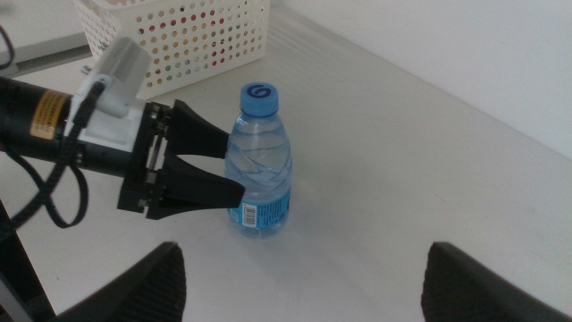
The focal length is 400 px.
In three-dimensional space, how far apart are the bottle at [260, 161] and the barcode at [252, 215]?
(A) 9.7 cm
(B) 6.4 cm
(B) 6.4 cm
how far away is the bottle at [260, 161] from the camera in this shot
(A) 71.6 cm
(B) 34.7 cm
(B) 34.7 cm
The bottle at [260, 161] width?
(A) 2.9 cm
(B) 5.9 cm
(B) 5.9 cm
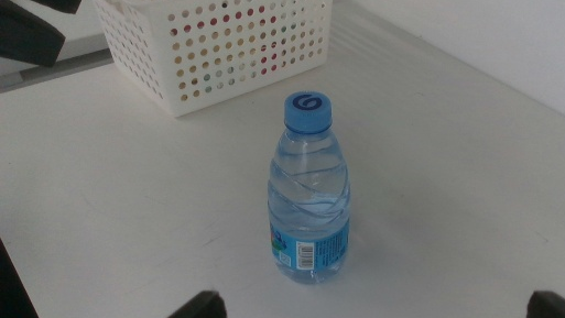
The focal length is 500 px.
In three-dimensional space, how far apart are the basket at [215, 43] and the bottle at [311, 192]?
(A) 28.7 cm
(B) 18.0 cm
(A) 28.7 cm
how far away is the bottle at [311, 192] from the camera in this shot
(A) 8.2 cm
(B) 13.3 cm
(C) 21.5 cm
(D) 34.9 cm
(D) 34.9 cm
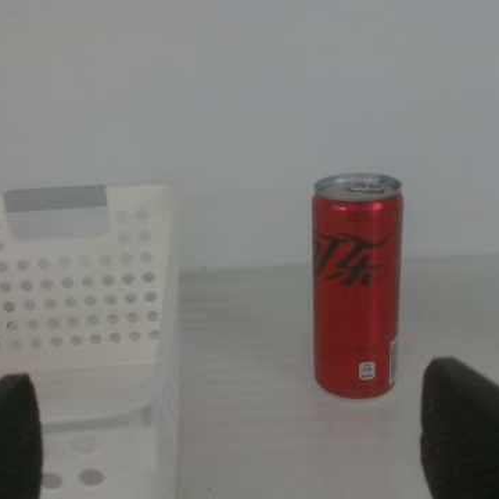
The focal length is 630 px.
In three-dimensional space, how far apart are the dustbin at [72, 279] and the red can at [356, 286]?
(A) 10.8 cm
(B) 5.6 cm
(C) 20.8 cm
(C) 20.8 cm
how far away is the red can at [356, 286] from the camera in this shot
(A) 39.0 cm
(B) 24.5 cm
(A) 39.0 cm
